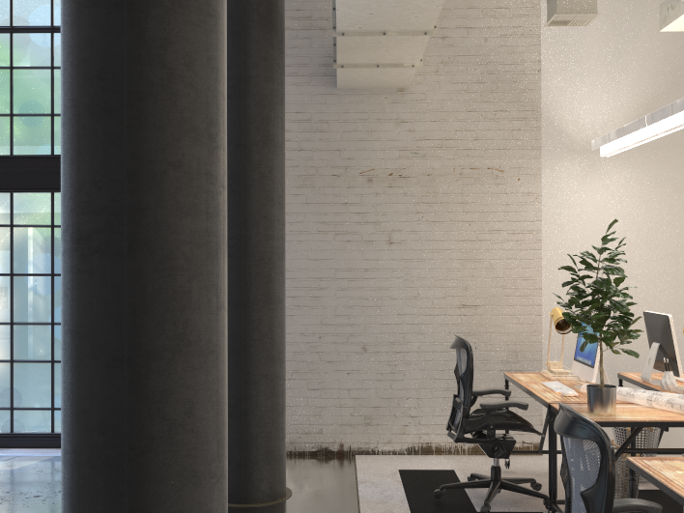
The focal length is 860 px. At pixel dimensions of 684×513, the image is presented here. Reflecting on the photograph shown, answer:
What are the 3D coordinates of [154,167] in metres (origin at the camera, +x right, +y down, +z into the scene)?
(-0.56, -0.26, 2.52)

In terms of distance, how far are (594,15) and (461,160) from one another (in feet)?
7.81

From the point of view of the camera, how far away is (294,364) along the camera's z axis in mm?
7023

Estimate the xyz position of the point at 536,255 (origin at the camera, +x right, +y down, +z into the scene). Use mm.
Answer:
(1586, -8, 7034)

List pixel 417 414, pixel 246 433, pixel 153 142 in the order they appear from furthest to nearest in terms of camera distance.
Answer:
pixel 417 414 > pixel 246 433 > pixel 153 142

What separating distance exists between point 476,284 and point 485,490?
1.76 meters

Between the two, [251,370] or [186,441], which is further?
[251,370]

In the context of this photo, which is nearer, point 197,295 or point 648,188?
point 197,295

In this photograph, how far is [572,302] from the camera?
4840 millimetres

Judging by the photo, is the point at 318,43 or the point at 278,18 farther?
the point at 318,43

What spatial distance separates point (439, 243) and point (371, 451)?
1.79 m

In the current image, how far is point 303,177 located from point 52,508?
3.16 meters

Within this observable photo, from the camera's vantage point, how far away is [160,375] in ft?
8.28

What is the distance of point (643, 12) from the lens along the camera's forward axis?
23.1 ft

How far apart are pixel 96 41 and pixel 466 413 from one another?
3.68 metres

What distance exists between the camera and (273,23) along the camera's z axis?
18.7 feet

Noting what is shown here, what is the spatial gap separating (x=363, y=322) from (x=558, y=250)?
1694mm

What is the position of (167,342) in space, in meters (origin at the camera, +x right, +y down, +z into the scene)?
(-0.52, 0.26, 2.54)

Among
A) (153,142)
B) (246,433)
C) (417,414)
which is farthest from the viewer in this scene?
(417,414)

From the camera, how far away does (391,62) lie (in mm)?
6102

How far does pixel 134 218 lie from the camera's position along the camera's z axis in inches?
98.8

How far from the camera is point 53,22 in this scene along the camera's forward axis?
7344mm

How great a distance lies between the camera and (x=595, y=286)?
471cm
